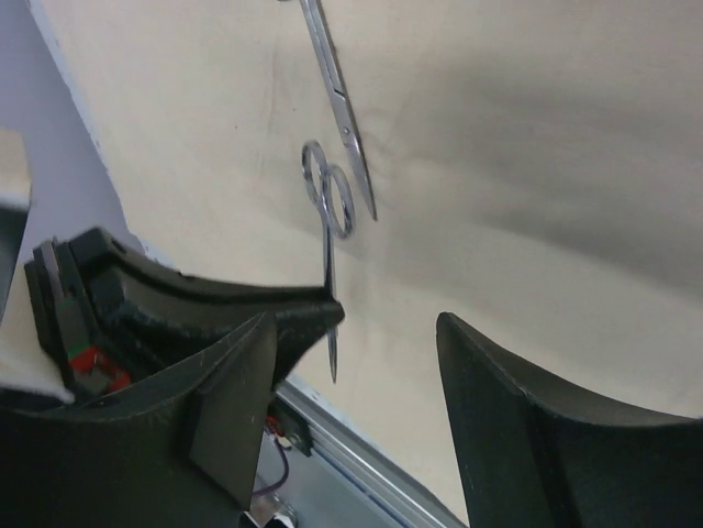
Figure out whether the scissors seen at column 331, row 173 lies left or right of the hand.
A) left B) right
A
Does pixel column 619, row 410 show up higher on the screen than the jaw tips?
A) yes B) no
B
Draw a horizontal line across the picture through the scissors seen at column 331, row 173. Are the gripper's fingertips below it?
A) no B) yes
B
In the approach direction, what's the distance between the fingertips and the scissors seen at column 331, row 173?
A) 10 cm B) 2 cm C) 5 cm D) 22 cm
A
